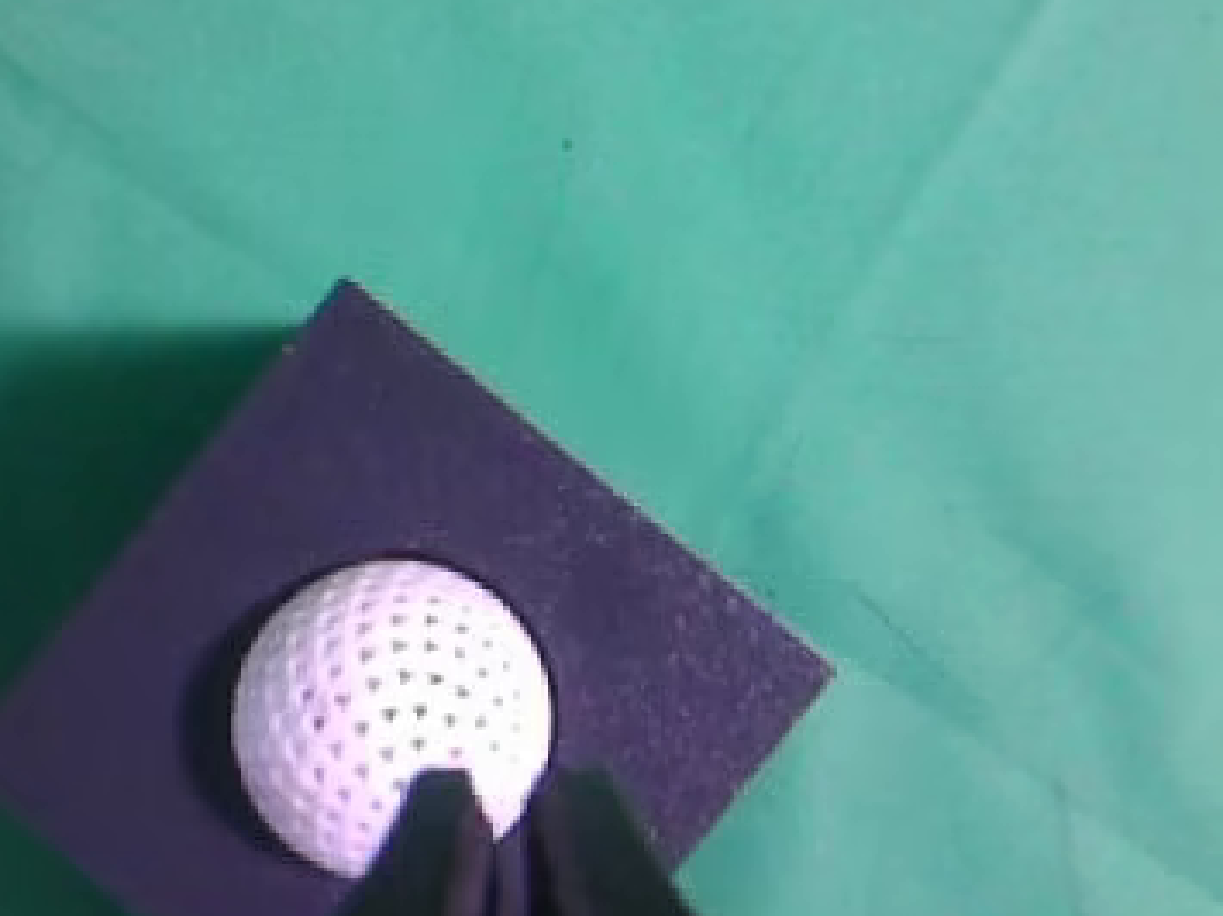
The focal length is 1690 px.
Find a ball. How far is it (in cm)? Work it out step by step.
Pixel: (391, 714)
Edge pixels: (234, 760), (543, 662)
Size in the image = √((543 - 234)² + (760 - 662)²) = 324 px
Real size ≈ 4.1 cm
Distance from the camera = focal length × real size / size in the image = 1690 × 4.1 / 324 = 21.4 cm
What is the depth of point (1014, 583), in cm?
30.7
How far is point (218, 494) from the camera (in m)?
0.23
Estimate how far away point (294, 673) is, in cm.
21.1
